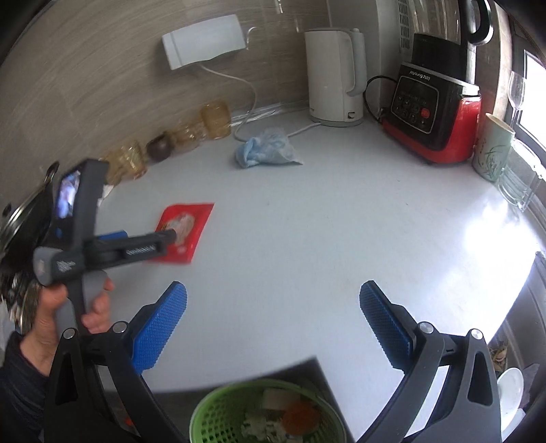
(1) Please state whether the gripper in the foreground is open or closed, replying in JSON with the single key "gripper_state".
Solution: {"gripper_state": "open"}
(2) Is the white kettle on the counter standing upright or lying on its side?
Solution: The white kettle is standing upright.
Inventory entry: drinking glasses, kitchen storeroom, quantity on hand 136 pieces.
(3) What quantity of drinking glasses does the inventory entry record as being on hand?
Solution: The inventory entry records 136 pieces on hand.
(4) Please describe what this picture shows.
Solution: The picture shows a white kitchen counter holding a kettle, a red-and-black blender, several cups and glasses, a red packet and a crumpled bluish item, with gripper jaws in the foreground and a person's hand holding a similar gripper device at the left.
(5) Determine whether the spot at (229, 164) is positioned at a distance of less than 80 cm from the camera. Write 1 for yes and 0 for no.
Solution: 1
